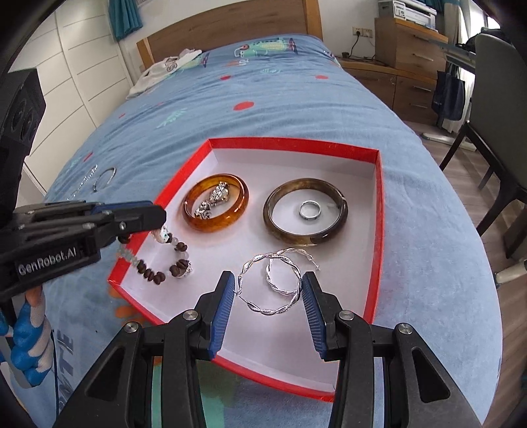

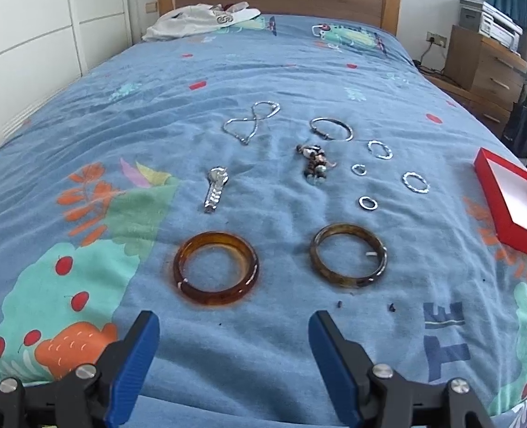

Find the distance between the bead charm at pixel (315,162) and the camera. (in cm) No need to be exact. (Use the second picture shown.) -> 36 centimetres
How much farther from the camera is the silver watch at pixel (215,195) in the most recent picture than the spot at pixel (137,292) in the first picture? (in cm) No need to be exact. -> 15 centimetres
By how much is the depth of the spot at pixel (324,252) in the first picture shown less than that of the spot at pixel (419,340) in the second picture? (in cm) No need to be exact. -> 4 centimetres
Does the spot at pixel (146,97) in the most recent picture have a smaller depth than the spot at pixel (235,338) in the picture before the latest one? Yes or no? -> no
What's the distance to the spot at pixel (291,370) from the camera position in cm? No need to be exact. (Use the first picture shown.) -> 11 centimetres
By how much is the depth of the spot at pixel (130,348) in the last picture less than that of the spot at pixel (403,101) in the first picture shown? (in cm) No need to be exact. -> 97 centimetres
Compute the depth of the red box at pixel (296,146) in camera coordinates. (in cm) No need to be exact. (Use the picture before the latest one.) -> 20 centimetres
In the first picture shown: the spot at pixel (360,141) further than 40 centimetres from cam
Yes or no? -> no
